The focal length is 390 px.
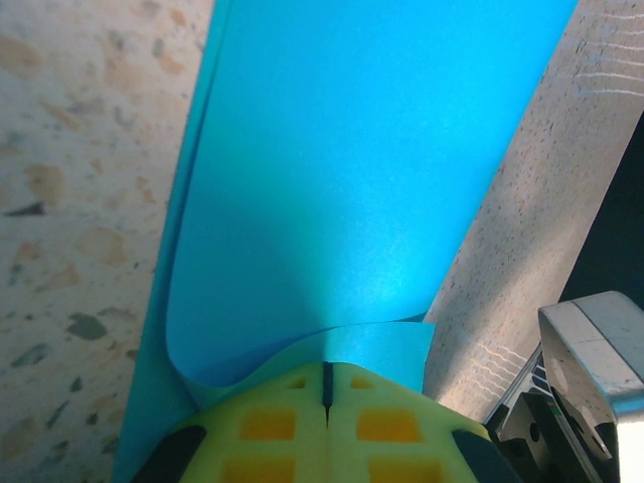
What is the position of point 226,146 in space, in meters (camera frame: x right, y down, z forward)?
(-0.013, -0.013, 0.052)

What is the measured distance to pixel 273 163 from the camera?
6.0cm

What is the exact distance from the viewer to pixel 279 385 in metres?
0.08

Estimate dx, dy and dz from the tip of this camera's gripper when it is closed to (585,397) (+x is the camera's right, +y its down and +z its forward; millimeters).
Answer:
(72, 9, 14)

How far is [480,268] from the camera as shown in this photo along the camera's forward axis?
0.17 meters

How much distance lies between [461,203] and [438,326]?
0.06m

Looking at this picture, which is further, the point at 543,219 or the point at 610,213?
the point at 610,213

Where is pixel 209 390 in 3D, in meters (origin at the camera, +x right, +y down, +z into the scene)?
(-0.020, 0.026, 0.068)

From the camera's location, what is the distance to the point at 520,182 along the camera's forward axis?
0.554 ft

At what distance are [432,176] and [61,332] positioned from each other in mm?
83

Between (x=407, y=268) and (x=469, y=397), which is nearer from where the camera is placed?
(x=407, y=268)

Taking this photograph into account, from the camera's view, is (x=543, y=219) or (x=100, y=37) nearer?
(x=100, y=37)

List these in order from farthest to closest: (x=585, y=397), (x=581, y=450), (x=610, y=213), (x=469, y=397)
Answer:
(x=610, y=213) → (x=469, y=397) → (x=581, y=450) → (x=585, y=397)

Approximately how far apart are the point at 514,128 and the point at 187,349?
126mm

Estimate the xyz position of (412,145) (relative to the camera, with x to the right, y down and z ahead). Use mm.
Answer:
(20, -21, 86)

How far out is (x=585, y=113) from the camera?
0.22 metres

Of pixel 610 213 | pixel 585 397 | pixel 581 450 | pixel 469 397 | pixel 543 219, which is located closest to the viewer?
pixel 585 397

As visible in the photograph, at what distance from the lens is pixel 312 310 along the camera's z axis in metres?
0.08

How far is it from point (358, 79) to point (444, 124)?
0.04 meters

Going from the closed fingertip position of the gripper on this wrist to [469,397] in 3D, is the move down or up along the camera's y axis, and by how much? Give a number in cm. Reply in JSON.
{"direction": "down", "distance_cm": 7.7}

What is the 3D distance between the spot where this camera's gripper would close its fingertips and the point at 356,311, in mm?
19

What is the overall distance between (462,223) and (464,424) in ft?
0.26

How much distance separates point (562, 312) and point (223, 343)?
9.8 centimetres

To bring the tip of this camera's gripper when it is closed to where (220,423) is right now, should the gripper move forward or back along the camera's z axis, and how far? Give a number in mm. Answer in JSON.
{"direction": "back", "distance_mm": 30}

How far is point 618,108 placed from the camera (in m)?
0.30

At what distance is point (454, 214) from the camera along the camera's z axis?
120mm

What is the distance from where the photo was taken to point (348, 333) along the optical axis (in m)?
0.10
